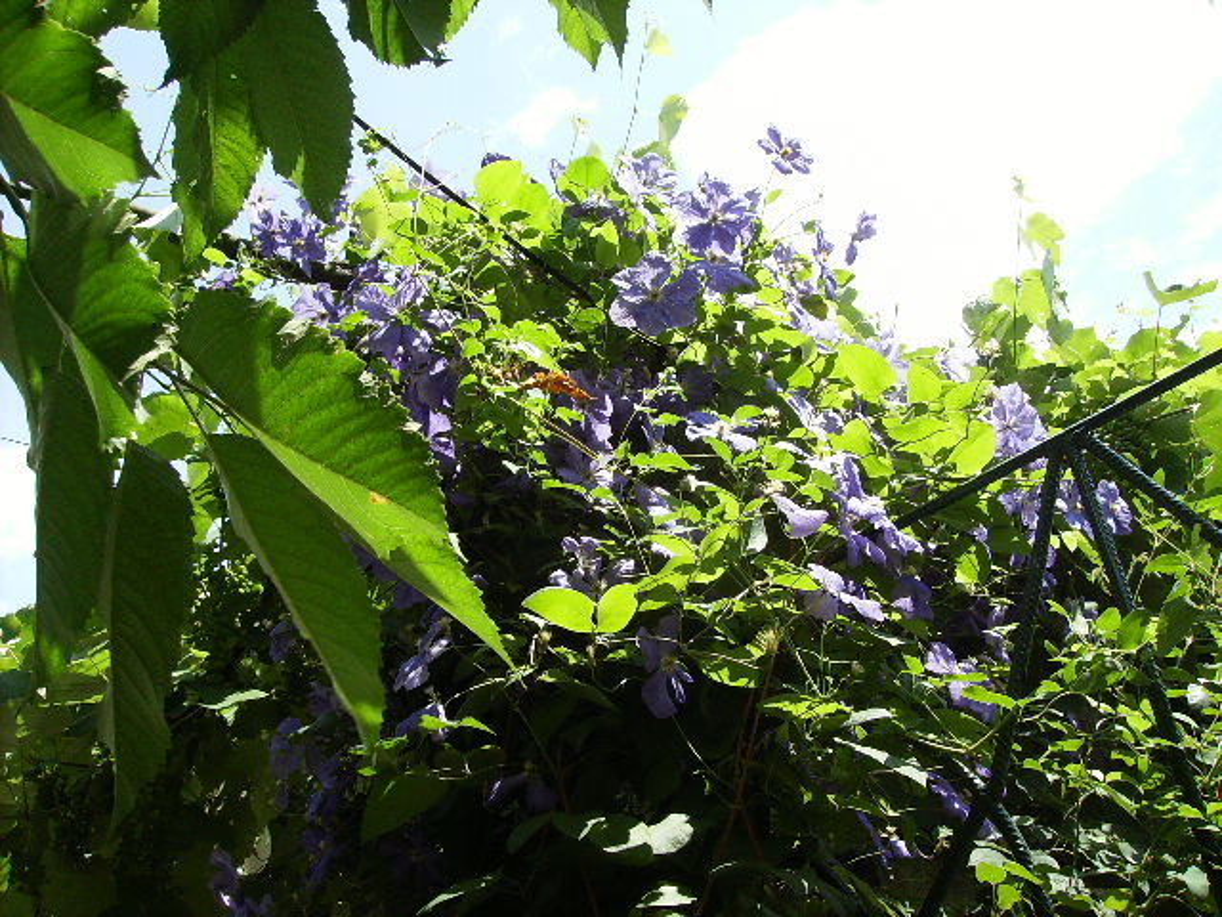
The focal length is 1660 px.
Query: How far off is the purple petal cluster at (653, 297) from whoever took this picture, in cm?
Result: 164.4 centimetres
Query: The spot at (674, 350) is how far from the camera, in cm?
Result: 175.4 centimetres
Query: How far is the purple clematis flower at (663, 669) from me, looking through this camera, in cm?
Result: 137.6 centimetres
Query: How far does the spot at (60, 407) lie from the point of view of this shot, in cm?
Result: 77.1 centimetres
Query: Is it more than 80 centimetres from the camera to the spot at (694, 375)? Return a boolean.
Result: True
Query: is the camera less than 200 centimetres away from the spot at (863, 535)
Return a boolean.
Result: True
